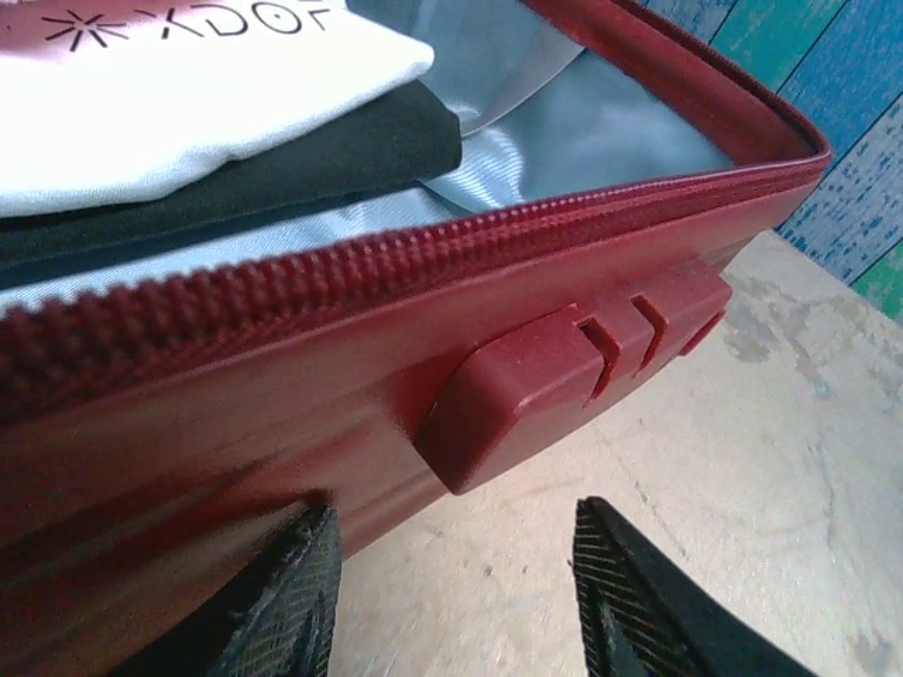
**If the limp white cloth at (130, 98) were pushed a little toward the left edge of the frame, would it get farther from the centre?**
yes

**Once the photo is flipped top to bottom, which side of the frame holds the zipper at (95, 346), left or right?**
left

